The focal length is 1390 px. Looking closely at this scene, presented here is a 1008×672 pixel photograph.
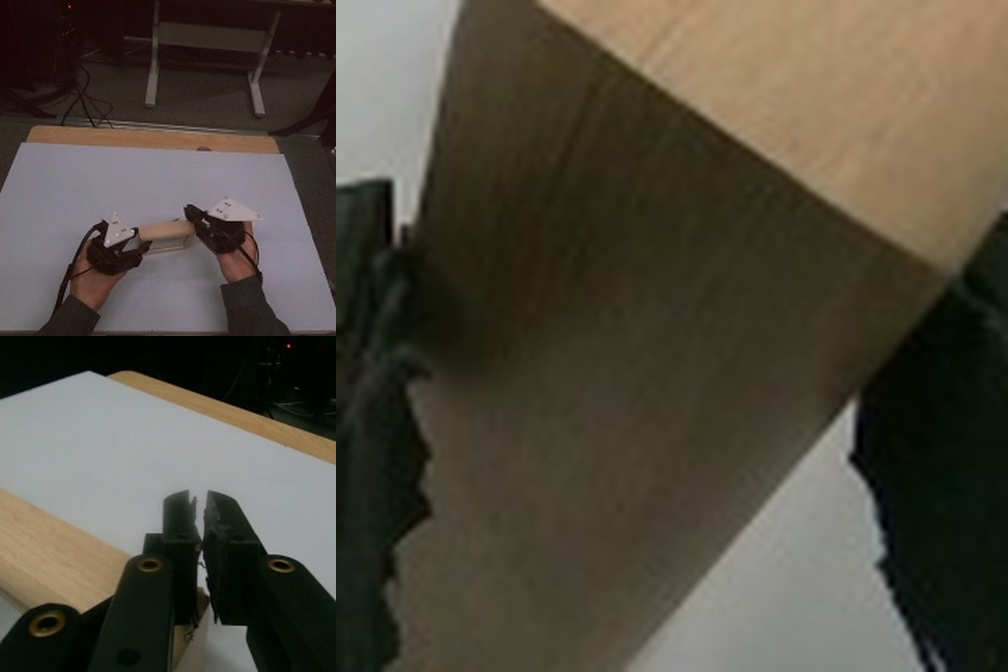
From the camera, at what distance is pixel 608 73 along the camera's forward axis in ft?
0.252

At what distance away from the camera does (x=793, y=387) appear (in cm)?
8.8

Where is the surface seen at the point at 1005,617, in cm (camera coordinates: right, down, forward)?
(1.8, 1.6, 8.2)

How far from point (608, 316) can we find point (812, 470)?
0.114m

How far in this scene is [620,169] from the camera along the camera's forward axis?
81mm

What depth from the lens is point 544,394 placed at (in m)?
0.097

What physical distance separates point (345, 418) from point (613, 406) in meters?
0.022

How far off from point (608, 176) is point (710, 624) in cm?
11.3

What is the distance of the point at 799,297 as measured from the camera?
8.2cm

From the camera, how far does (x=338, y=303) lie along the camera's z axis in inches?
3.36

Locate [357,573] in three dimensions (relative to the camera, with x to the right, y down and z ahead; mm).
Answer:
(-19, 14, 82)

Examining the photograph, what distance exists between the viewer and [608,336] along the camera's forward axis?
90 mm

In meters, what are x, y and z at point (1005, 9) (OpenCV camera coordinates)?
(0.019, -0.019, 0.083)

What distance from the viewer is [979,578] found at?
0.276 feet

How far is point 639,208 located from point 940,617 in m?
0.032

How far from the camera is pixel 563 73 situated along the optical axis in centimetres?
7.9
